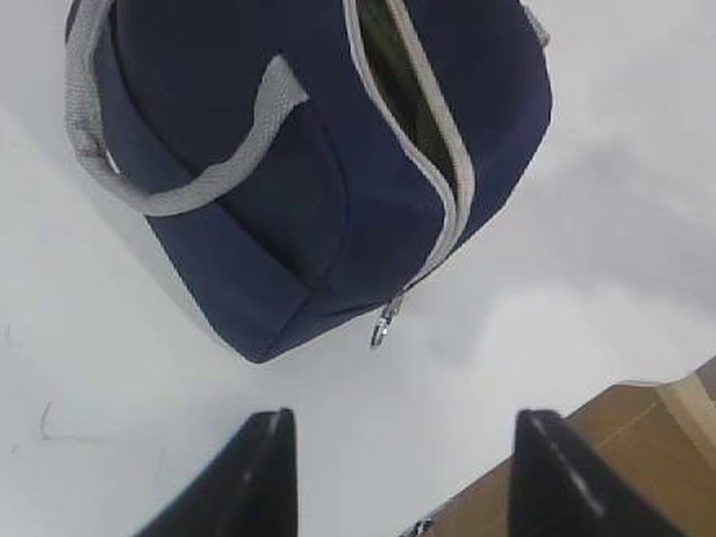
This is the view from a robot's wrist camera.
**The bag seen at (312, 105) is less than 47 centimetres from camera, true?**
Yes.

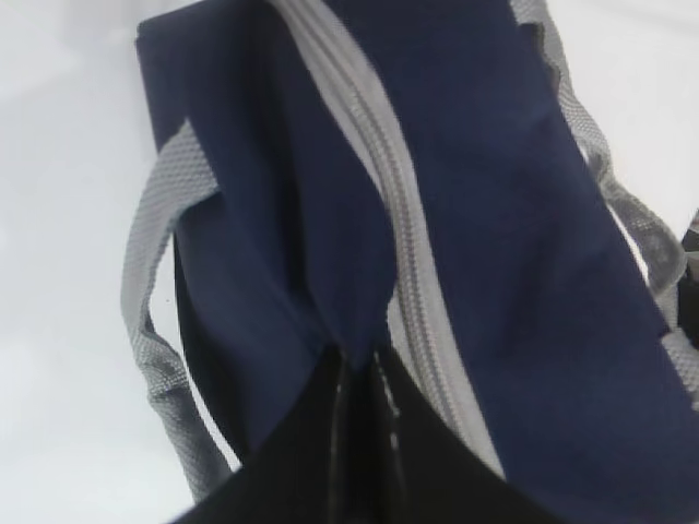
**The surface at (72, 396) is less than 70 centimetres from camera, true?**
Yes.

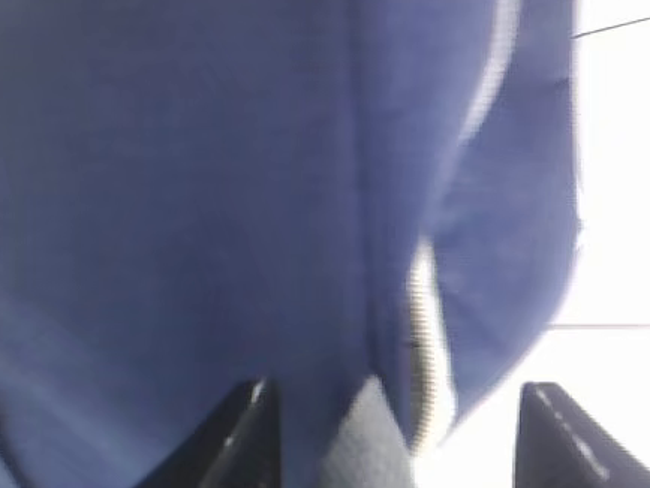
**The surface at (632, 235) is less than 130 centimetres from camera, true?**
Yes.

